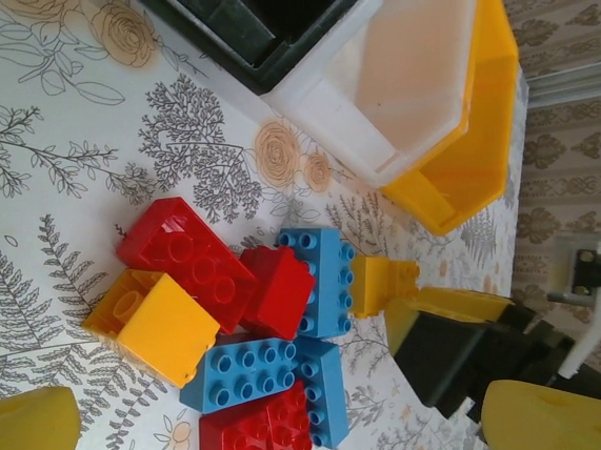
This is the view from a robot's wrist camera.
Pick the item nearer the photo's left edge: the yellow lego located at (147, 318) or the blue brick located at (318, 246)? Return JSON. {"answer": "the yellow lego"}
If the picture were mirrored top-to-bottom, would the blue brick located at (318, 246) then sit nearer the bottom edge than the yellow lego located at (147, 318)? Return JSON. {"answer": "yes"}
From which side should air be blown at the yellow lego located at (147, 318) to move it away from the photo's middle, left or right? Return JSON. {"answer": "right"}
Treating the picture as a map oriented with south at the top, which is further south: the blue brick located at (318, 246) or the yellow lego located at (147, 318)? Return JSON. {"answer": "the blue brick"}
